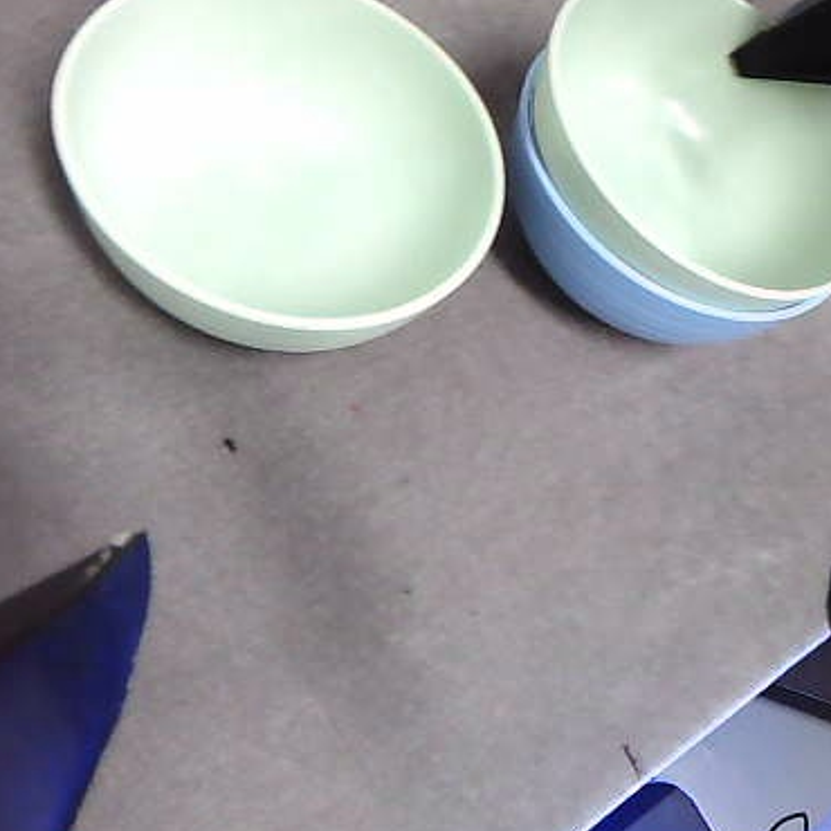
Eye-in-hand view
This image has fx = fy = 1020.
Query: To avoid the green bowl @ (279,153), does the gripper go right or left?
[A] left
[B] right
Result: B
Query: Which is it in the photo: is the green bowl @ (279,153) to the left or to the right of the blue bowl @ (603,284)?
[A] right
[B] left
Result: B
Query: Toward the blue bowl @ (603,284), does the green bowl @ (279,153) need to move up or down in the image?
[A] up
[B] down
Result: B
